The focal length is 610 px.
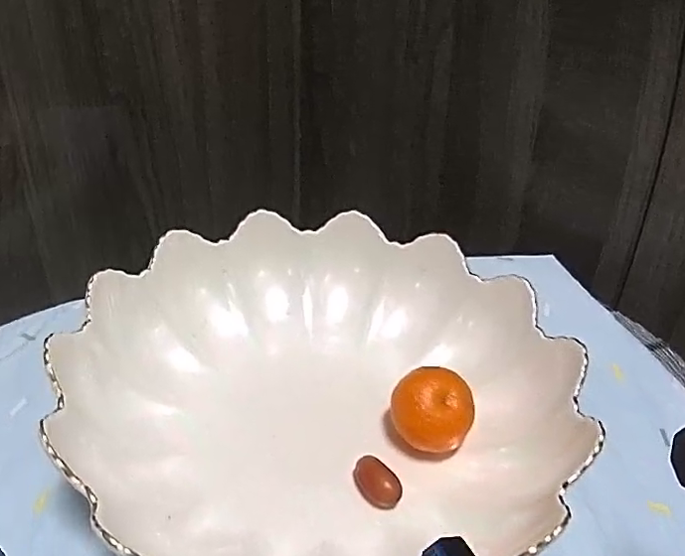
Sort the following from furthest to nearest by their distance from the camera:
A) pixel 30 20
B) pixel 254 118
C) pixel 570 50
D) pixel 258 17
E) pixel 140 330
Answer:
pixel 254 118
pixel 258 17
pixel 570 50
pixel 30 20
pixel 140 330

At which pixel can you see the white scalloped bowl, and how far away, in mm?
(300,421), 339 mm

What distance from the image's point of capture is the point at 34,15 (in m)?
0.38

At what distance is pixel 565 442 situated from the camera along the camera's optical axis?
11.16 inches

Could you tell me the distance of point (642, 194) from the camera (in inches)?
18.61

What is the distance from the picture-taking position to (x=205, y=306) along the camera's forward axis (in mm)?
376

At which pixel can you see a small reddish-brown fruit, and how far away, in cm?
[377, 482], 29.1 cm

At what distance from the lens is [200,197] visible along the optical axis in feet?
1.95

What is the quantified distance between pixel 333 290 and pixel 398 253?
0.05 m

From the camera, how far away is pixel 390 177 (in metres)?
0.63

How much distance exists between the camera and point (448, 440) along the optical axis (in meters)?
0.31

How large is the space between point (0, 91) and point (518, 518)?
428mm

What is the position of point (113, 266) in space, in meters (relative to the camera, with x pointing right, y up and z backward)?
(-0.207, 0.014, -0.532)

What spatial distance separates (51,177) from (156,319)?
7.28 inches

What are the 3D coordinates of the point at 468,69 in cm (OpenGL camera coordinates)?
(12.0, 19.1, -52.7)

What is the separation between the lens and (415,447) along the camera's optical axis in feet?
1.03

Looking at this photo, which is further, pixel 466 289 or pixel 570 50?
pixel 570 50

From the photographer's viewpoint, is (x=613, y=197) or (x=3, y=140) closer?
(x=3, y=140)

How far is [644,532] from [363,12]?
499 mm

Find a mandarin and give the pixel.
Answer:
(431, 409)
